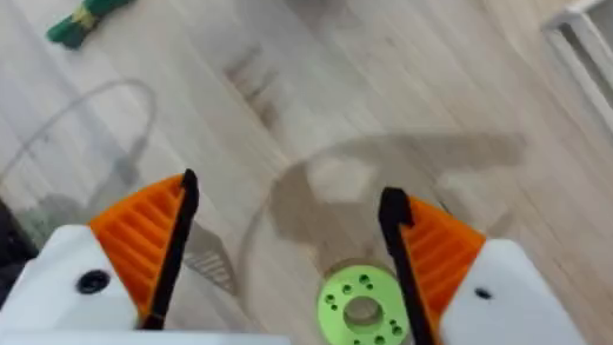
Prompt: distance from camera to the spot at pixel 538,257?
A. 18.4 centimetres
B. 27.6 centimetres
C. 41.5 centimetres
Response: C

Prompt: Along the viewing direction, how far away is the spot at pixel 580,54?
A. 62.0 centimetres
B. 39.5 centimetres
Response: B

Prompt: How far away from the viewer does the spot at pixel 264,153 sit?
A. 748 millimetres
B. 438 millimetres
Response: B

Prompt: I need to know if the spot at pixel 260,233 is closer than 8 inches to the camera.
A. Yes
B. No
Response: B

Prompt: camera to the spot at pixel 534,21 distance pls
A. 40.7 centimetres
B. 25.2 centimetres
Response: A

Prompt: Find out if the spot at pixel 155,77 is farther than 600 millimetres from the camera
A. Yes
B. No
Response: B

